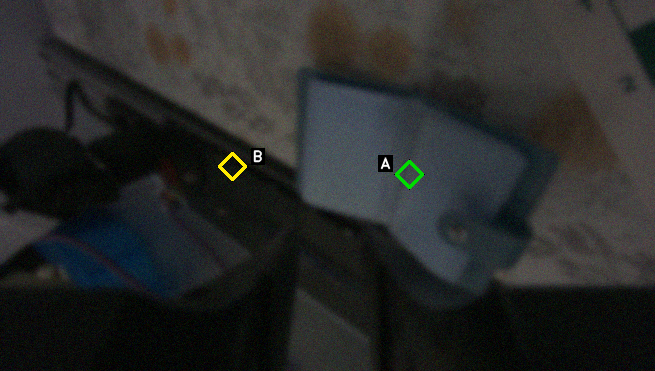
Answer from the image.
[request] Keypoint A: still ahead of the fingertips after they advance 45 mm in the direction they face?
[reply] Yes
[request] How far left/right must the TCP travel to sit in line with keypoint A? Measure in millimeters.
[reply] My estimate is 51 mm right.
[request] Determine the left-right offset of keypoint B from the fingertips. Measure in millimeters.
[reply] From here, 101 mm left.
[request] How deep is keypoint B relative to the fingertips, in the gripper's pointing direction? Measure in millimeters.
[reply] About 158 mm.
